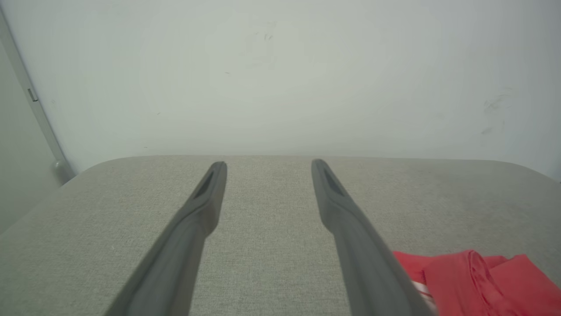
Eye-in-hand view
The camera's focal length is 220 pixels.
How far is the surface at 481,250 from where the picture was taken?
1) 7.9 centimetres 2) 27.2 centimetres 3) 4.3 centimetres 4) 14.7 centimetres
2) 27.2 centimetres
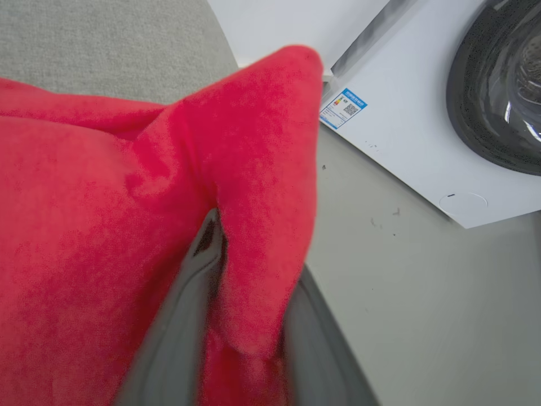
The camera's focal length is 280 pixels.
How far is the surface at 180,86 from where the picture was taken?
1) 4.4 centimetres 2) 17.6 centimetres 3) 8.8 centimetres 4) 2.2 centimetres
2) 17.6 centimetres
